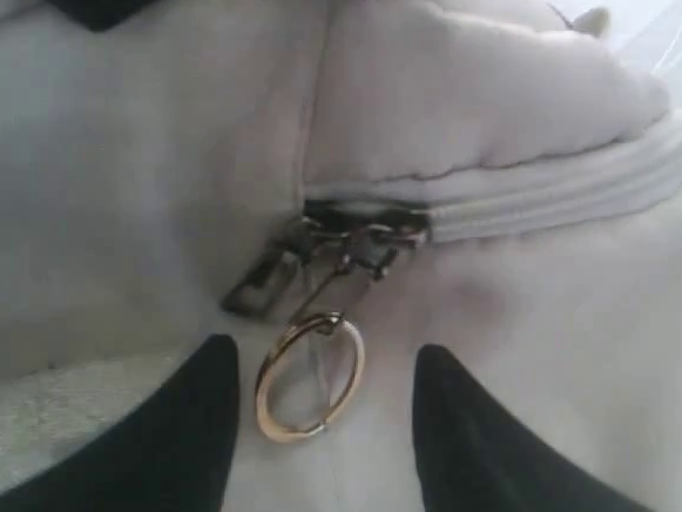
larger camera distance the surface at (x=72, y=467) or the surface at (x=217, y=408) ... the surface at (x=217, y=408)
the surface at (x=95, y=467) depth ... 7.1 centimetres
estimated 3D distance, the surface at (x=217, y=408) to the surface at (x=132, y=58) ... 6.0 centimetres
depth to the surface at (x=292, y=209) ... 11.2 centimetres
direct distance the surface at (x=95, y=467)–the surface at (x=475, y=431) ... 5.1 centimetres
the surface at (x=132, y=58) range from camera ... 9.5 centimetres
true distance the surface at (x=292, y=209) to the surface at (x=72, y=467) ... 5.9 centimetres
